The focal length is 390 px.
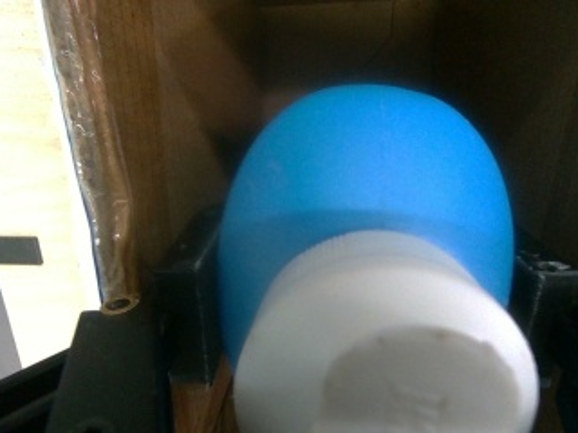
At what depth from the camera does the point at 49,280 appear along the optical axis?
0.29 m

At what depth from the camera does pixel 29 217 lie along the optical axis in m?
0.28

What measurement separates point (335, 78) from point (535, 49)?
0.408ft

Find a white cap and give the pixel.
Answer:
[391, 340]

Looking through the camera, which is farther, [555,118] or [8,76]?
[8,76]

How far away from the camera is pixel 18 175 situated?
272 mm

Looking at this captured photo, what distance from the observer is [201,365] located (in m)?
0.08

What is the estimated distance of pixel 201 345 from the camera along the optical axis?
0.08 meters

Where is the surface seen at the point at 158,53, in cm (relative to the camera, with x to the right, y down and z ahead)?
(-2.5, -3.1, 7.6)

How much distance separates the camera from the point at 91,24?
6.3 cm

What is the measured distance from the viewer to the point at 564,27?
89 mm

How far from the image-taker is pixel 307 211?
73 millimetres

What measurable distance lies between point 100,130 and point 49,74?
0.730 feet

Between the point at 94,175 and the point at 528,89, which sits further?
the point at 528,89

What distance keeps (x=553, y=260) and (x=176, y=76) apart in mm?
85

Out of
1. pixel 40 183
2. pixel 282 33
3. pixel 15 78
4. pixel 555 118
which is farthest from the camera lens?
pixel 40 183

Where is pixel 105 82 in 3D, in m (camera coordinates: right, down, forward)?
(-0.031, -0.022, 0.067)

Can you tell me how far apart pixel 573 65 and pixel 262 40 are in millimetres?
155

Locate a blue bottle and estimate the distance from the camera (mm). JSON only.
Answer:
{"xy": [367, 190], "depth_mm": 72}
